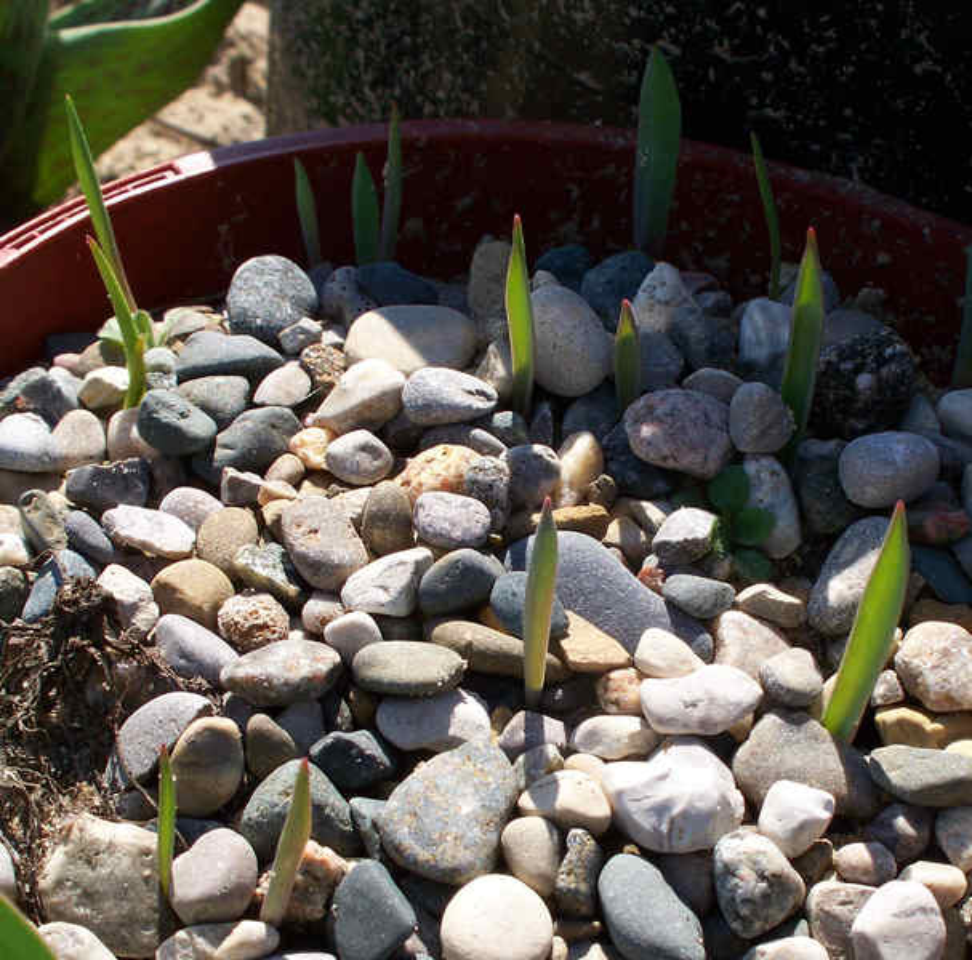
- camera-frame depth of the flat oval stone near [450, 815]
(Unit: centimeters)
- Close to 55.8 cm.
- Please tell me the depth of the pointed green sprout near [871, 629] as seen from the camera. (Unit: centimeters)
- It's 54.7 cm away.
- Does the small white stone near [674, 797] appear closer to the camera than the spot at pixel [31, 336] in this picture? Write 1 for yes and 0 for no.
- 1
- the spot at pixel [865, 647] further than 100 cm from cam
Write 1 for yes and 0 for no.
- 0
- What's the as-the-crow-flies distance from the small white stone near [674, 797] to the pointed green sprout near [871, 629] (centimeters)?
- That's roughly 7.2 cm.
